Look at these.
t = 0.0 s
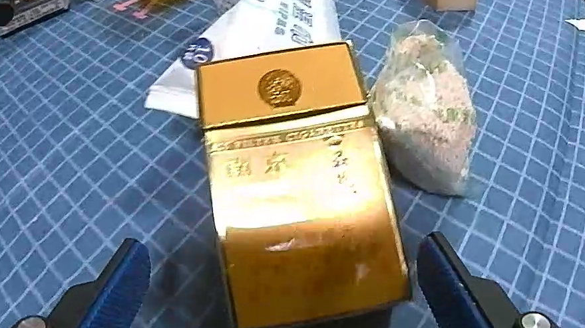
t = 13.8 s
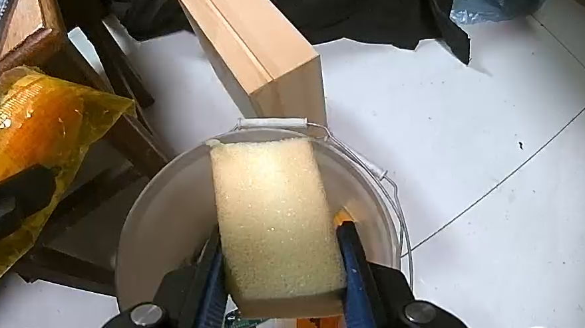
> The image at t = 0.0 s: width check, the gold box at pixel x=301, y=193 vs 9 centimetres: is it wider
no
